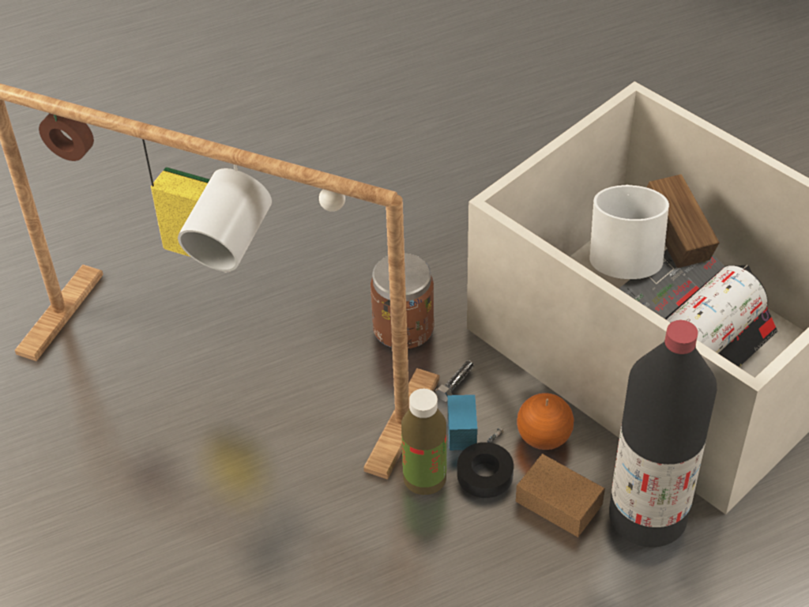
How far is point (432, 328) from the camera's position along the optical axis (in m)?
1.757

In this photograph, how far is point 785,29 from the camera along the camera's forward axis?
7.130ft

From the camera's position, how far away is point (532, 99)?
207.5 cm

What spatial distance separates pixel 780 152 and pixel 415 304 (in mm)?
631

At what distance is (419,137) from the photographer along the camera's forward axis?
6.634 ft

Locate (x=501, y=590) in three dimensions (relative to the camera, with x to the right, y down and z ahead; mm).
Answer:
(105, 310, 1520)

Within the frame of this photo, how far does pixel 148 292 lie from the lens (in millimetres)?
1829

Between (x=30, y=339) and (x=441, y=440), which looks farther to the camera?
(x=30, y=339)

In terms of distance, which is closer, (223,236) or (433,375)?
(223,236)

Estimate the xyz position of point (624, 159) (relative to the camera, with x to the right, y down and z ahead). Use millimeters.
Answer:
(284, -186, 1817)

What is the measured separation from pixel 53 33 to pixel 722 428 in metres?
1.269

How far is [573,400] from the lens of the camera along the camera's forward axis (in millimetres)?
1683

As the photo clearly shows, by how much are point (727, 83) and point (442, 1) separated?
47.2 centimetres

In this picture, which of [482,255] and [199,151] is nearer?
[199,151]

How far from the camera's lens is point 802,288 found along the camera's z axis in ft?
5.628

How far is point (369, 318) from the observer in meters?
1.789

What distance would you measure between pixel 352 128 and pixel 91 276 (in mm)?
448
